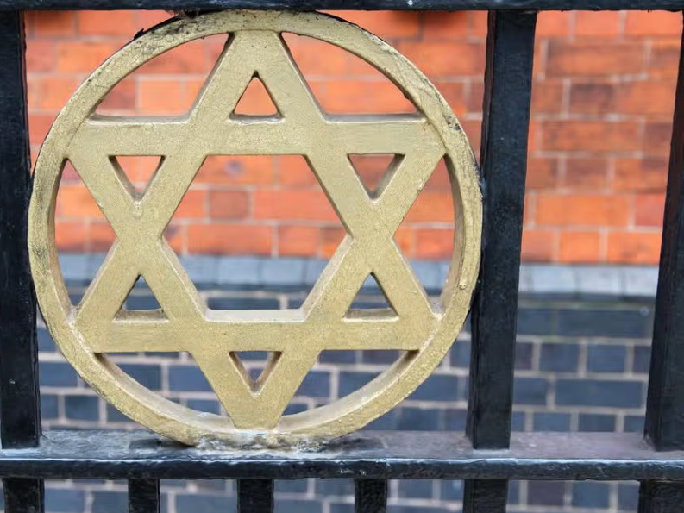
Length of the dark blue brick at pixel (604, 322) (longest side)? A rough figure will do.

0.2 metres

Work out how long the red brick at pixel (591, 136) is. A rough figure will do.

0.2 metres

